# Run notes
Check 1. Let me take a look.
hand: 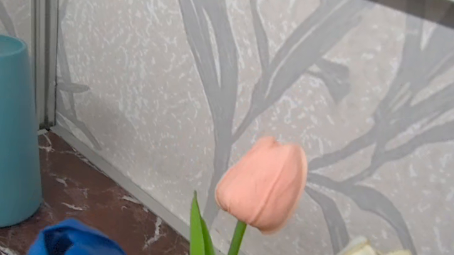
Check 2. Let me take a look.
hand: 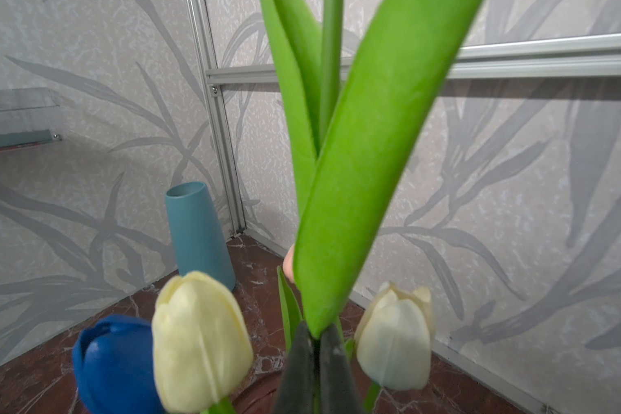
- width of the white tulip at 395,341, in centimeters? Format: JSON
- {"result_cm": 3.4}
